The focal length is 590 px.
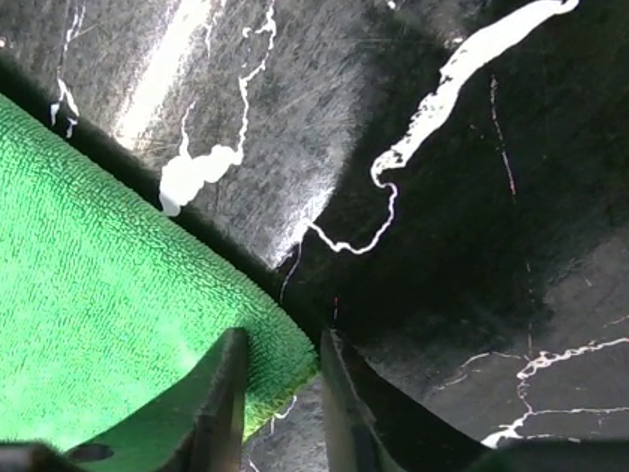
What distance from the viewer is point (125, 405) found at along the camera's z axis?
179 mm

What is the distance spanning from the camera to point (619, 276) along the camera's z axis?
4.85 inches

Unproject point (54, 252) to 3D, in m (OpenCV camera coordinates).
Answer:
(-0.072, 0.005, 0.158)

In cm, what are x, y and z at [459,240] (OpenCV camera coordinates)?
(3.2, 0.1, 13.1)

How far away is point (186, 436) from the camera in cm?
7.8

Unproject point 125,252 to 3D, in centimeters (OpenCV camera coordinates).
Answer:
(-4.9, 0.4, 15.0)

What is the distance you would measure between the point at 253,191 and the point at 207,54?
0.033 metres

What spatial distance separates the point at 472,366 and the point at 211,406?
0.244 feet

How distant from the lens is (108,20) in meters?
0.136

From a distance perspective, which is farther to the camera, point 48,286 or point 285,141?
point 48,286

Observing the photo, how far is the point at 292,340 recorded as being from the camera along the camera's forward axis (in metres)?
0.146

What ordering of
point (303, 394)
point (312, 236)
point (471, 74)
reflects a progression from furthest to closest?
point (303, 394) > point (312, 236) > point (471, 74)

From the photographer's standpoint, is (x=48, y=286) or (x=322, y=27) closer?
(x=322, y=27)

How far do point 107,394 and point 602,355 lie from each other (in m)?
0.140

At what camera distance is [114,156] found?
0.150m

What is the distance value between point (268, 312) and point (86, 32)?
0.080 m

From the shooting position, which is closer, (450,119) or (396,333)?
(450,119)

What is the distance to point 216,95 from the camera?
13.5 centimetres

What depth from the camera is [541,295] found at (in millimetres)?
130

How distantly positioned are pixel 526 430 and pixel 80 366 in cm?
12.9

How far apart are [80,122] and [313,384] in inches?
3.64

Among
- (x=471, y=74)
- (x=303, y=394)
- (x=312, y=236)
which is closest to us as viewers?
(x=471, y=74)

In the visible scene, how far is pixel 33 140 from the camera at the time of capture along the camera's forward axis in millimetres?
148
